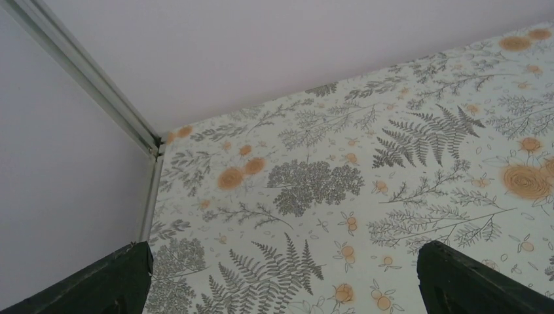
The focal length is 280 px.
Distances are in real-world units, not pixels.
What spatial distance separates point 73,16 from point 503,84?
2.003 ft

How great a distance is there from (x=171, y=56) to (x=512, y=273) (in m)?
0.503

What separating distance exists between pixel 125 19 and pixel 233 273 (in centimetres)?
37.1

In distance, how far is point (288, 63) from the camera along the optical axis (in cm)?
47.5

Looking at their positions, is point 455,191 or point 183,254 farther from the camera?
point 183,254

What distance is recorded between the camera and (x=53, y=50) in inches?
15.09

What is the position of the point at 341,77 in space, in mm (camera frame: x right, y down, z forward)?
(116, -143, 507)

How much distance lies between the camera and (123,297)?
0.081m

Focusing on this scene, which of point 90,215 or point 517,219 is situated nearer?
point 517,219

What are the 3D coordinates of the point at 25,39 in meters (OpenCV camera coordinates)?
(-0.315, -0.147, 0.353)

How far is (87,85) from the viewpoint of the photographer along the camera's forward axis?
43.0 cm

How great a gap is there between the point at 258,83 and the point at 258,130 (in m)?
0.090

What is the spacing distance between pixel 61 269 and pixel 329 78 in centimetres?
47.2

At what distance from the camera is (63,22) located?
0.387 meters

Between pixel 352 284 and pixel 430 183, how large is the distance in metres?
0.153

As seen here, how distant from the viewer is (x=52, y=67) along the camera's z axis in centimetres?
38.0

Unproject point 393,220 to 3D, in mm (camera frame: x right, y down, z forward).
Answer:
(134, 73, 323)

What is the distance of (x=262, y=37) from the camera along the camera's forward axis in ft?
1.428

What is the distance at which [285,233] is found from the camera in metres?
0.348

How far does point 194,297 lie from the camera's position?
12.89 inches

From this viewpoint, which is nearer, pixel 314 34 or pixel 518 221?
pixel 518 221

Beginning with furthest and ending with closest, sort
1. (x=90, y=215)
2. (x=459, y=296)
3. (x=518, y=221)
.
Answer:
1. (x=90, y=215)
2. (x=518, y=221)
3. (x=459, y=296)

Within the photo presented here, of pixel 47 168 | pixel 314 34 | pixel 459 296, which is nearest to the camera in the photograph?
pixel 459 296
